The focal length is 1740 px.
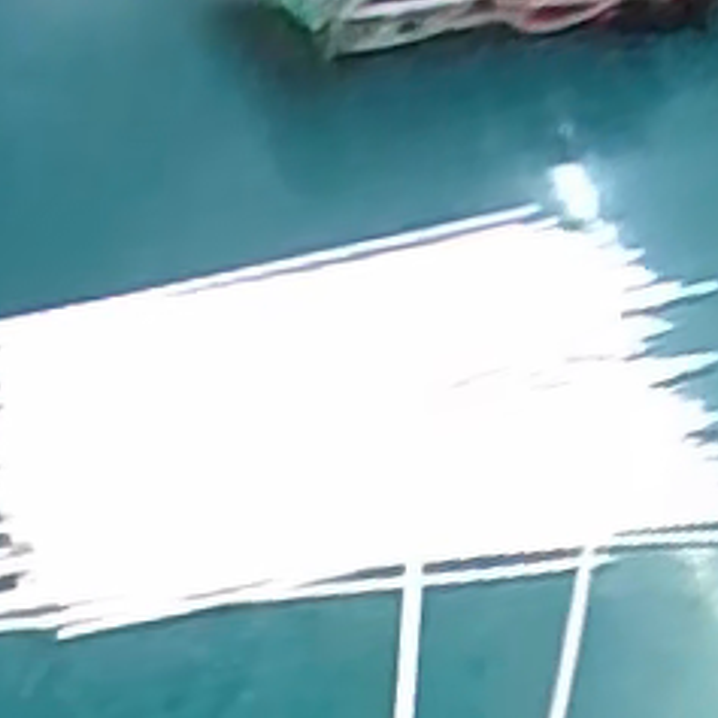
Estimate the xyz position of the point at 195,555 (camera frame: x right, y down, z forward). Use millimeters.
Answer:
(-33, 40, 353)

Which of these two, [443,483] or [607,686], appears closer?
[607,686]

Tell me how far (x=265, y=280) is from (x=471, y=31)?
0.13 m

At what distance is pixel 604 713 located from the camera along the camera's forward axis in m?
0.32

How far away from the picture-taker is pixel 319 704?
329mm

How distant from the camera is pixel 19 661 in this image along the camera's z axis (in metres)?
0.34

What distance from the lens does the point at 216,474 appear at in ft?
1.21

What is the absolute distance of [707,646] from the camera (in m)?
0.33

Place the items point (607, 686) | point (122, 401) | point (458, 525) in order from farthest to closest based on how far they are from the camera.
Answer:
point (122, 401) > point (458, 525) > point (607, 686)

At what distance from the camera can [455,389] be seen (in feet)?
1.26

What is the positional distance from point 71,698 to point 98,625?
19mm

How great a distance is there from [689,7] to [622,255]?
113mm

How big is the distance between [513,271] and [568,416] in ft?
0.18

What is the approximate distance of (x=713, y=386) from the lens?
0.39 m

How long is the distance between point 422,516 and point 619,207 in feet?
0.42

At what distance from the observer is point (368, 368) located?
1.293ft

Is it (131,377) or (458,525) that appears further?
(131,377)

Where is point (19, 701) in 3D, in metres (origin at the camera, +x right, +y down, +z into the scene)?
(-0.065, 0.066, 0.331)

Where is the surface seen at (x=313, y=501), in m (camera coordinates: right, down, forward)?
(-0.010, 0.030, 0.363)

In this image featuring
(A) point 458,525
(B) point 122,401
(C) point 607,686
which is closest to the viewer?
(C) point 607,686

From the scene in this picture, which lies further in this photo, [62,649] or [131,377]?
[131,377]

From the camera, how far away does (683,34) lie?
50.5 cm

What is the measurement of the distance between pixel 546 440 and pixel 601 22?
18.4 cm
